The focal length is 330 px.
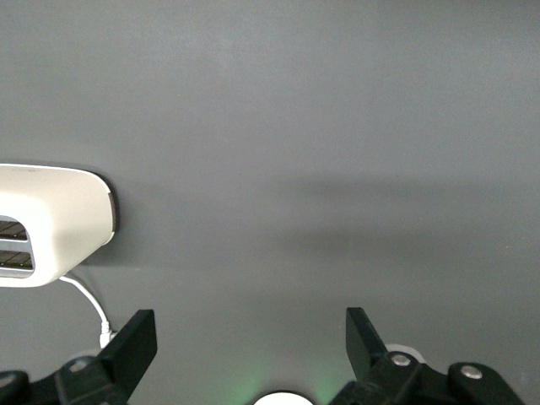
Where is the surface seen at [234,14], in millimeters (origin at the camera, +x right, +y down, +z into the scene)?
(-53, -270, 458)

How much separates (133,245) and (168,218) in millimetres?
84

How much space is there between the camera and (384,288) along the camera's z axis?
1.900 feet

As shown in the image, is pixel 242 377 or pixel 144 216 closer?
pixel 144 216

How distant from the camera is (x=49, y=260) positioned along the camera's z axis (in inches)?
16.14

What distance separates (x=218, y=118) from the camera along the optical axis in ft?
1.65

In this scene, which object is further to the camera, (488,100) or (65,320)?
(65,320)

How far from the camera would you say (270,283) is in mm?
588

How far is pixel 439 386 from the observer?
0.329 feet

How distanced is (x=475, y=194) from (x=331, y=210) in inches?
9.08

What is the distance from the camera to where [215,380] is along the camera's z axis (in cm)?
66.4

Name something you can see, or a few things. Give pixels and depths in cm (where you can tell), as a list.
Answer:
- white cable [94, 303]
- white appliance [51, 224]: 39.8 cm

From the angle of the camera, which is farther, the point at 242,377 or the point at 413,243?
the point at 242,377

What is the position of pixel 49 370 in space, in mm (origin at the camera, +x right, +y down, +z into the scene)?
(-466, 344, 677)

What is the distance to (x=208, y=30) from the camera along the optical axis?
46.6 centimetres

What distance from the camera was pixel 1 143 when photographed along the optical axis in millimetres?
531

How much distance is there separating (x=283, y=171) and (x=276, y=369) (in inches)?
15.76

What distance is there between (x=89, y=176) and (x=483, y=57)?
2.018 ft
